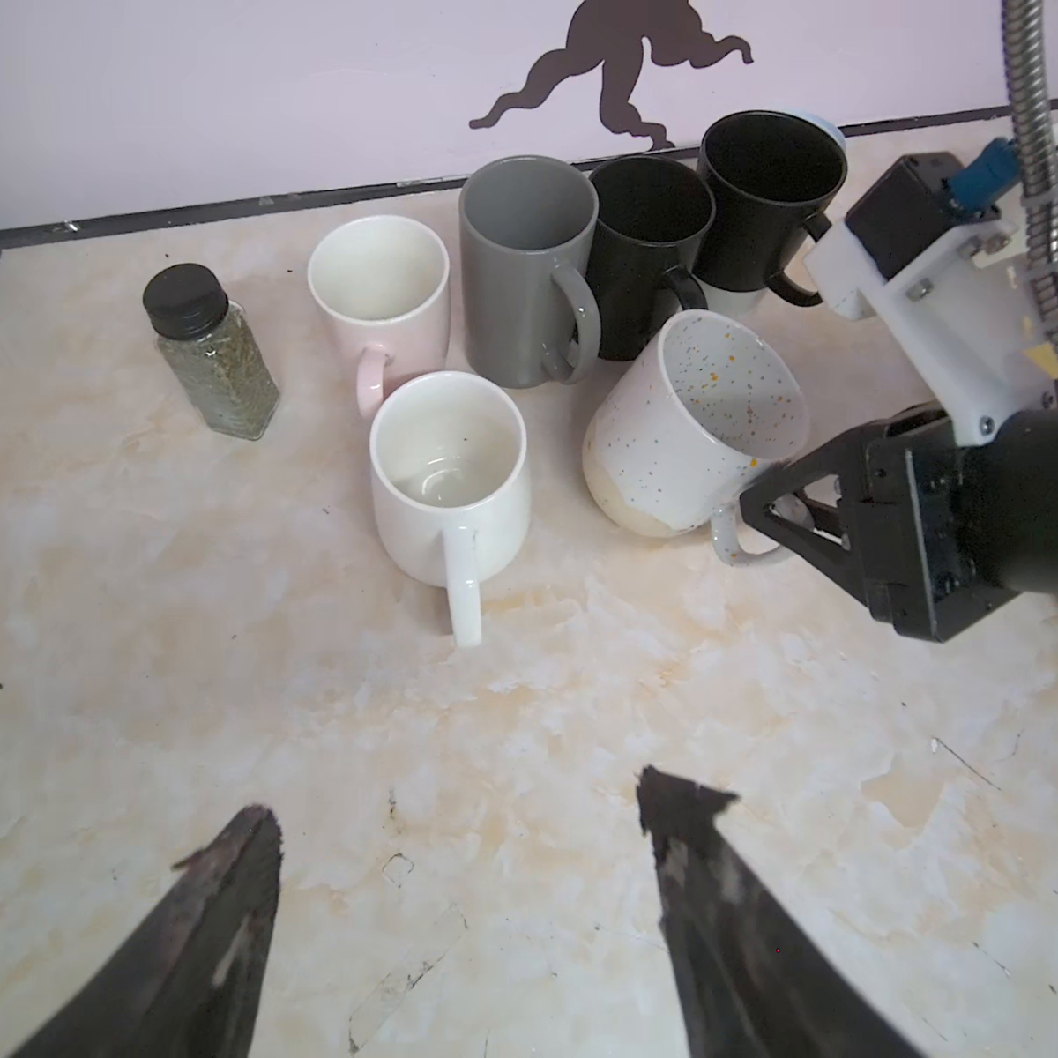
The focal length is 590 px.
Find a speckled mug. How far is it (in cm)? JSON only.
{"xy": [694, 431], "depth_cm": 26.9}
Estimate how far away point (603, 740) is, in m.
0.318
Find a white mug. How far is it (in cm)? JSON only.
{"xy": [447, 435], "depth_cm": 36.5}
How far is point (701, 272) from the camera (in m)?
0.414
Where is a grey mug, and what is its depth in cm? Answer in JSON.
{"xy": [530, 200], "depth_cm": 37.2}
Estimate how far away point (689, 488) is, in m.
0.291
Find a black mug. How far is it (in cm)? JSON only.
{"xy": [771, 163], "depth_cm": 40.4}
